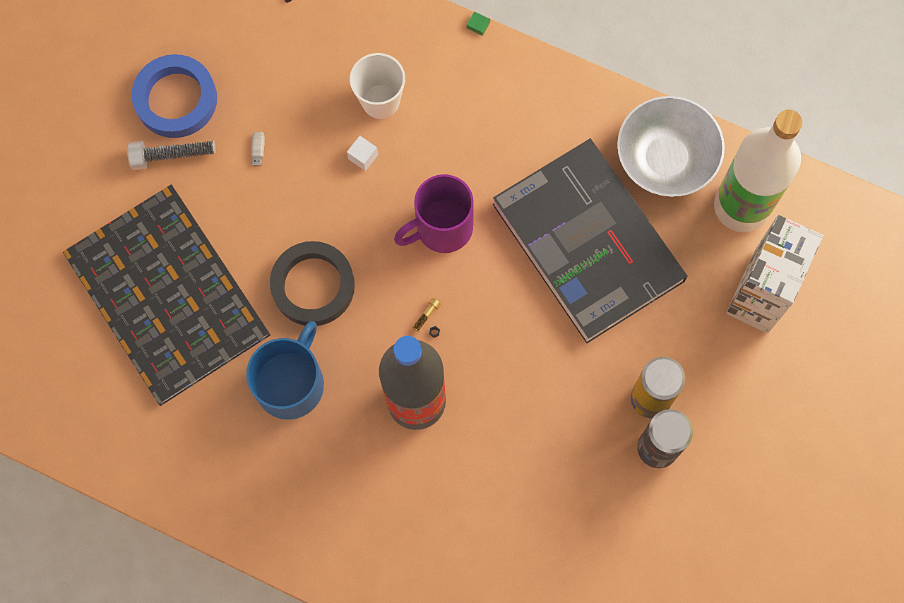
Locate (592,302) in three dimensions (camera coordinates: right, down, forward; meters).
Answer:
(0.182, 0.001, 1.938)

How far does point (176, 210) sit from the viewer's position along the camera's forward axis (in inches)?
78.41

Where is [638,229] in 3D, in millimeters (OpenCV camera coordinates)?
(244, -94, 1962)

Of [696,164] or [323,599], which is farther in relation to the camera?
[696,164]

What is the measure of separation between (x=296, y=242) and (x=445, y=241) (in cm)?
20.7

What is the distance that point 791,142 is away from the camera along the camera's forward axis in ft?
5.715

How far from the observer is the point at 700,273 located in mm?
1977

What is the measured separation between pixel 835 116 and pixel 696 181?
1011mm

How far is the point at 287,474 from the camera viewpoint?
1915mm

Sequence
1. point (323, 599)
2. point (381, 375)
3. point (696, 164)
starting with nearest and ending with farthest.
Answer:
point (381, 375)
point (323, 599)
point (696, 164)

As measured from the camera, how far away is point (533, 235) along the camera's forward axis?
1962 mm

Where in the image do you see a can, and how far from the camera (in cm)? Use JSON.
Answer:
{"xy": [664, 438], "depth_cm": 178.6}

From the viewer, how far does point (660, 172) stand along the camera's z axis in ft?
6.590

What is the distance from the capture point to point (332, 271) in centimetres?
198.2

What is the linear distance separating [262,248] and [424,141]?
0.263m

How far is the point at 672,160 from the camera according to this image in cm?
201.3

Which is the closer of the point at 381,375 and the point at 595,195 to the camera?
the point at 381,375

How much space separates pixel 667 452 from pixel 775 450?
20.4 centimetres
